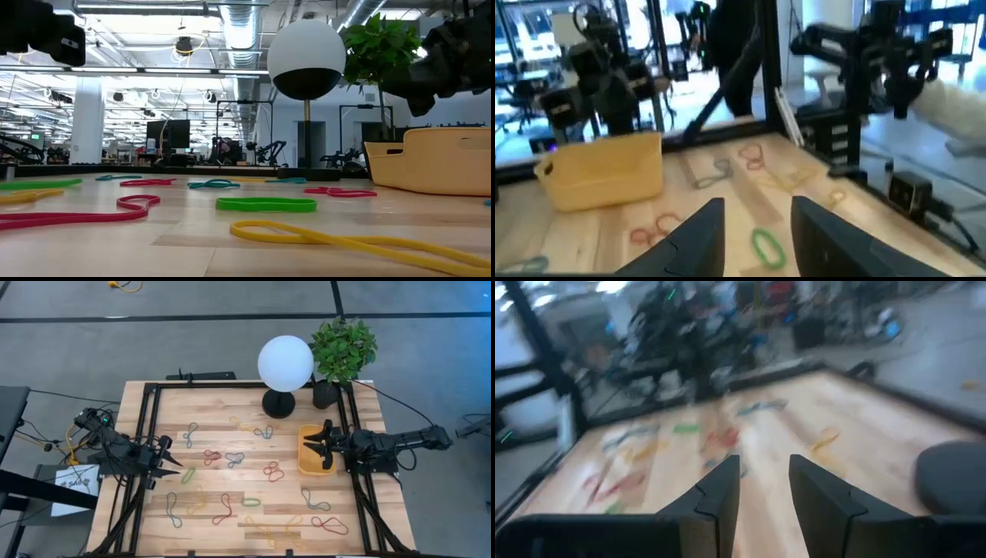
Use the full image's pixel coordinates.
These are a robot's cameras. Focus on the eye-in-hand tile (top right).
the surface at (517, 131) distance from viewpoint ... 3.472 metres
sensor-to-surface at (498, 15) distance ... 3.438 metres
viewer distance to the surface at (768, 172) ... 0.624 metres
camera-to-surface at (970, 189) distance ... 2.237 metres
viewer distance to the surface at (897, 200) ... 0.454 metres
